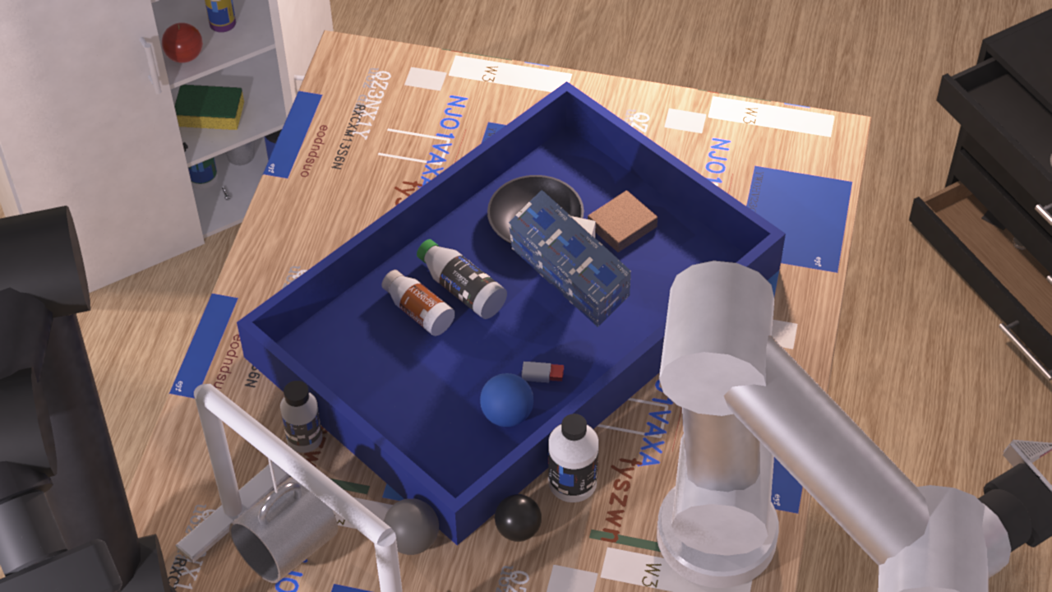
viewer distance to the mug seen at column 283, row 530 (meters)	2.1
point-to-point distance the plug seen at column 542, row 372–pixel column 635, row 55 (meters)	1.5
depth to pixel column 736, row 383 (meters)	1.9
